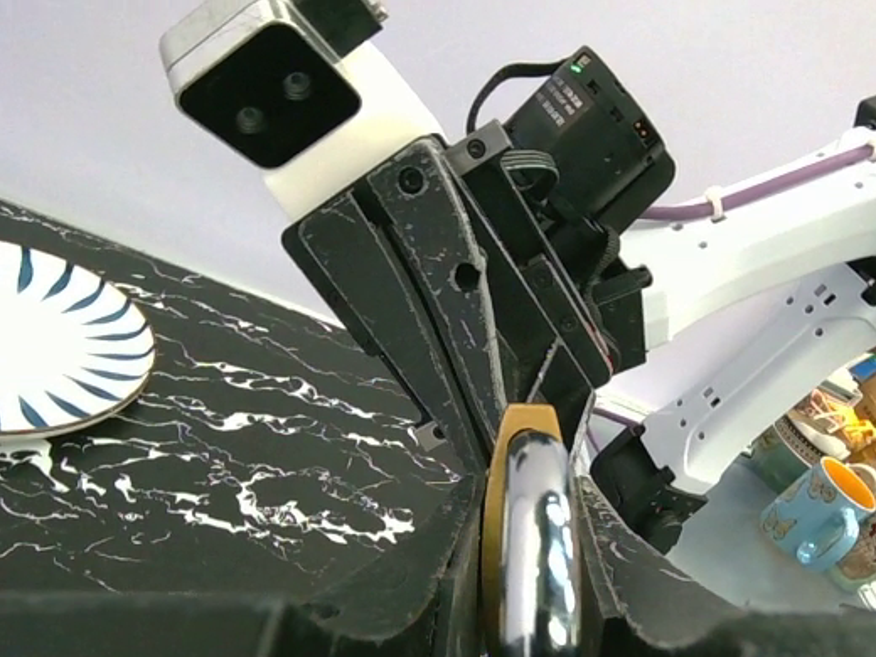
**Can you tell whether the teal mug is broader than 0.1 metres?
(a) Yes
(b) No**
(a) Yes

